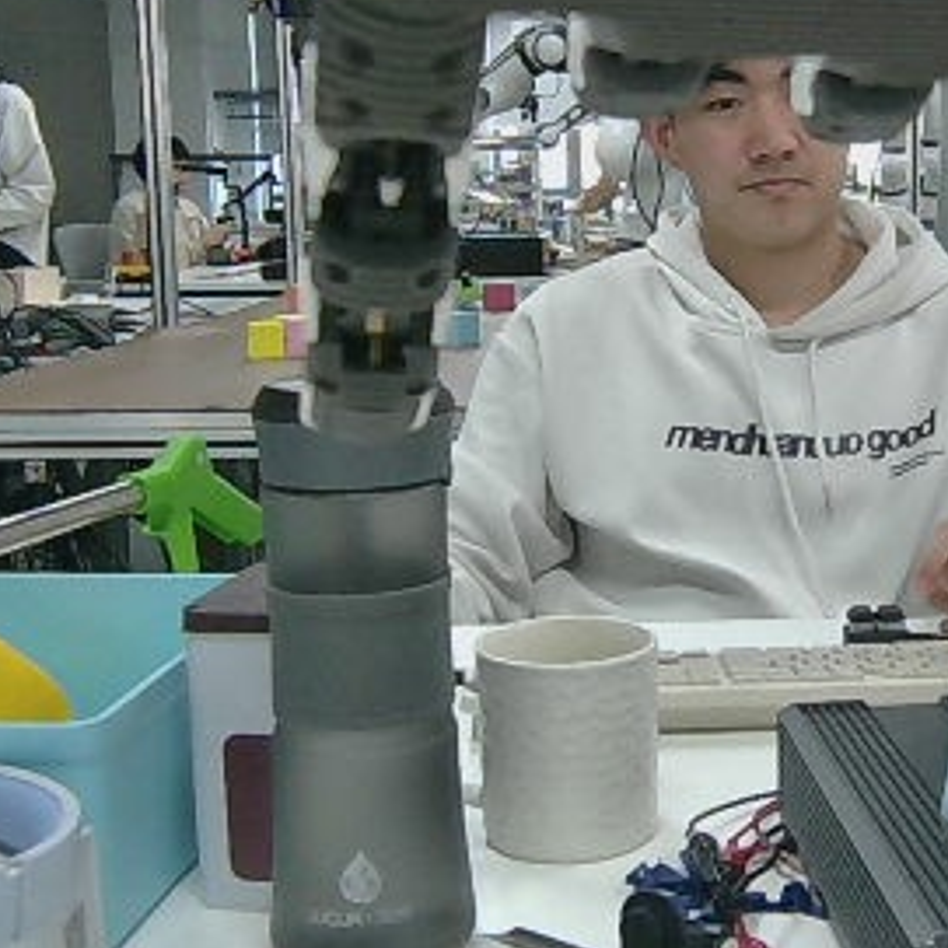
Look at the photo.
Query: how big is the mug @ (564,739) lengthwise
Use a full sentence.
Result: Measured end to end, the mug @ (564,739) is approximately 0.119 meters.
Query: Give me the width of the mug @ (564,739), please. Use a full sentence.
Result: For the mug @ (564,739), the width is 0.081 meters.
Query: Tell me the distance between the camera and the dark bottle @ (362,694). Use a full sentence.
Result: The z-distance from the camera to the dark bottle @ (362,694) is 0.606 meters.
